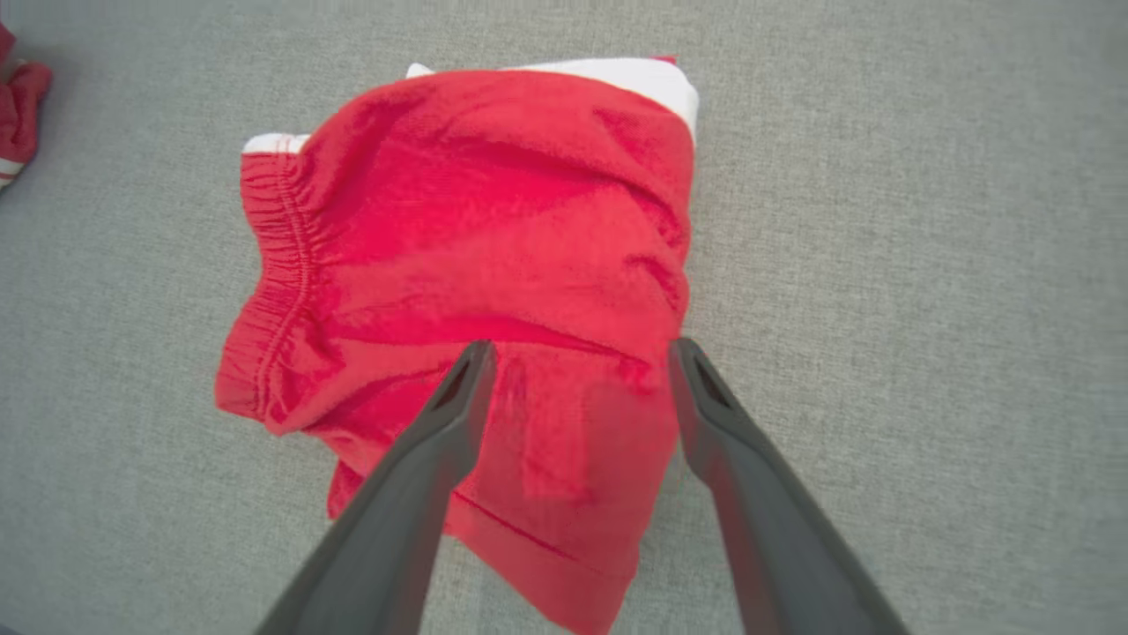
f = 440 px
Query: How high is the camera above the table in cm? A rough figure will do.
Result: 17
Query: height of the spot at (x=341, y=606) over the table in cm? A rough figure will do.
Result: 12
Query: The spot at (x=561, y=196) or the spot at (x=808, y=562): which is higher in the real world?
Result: spot at (x=808, y=562)
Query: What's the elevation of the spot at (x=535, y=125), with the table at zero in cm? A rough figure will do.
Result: 6
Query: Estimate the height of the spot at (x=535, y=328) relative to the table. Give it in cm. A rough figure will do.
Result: 5
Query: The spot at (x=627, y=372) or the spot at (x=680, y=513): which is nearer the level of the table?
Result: spot at (x=680, y=513)
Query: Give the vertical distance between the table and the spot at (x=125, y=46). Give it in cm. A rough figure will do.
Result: 0
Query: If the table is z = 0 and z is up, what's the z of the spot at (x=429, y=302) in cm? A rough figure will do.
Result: 4
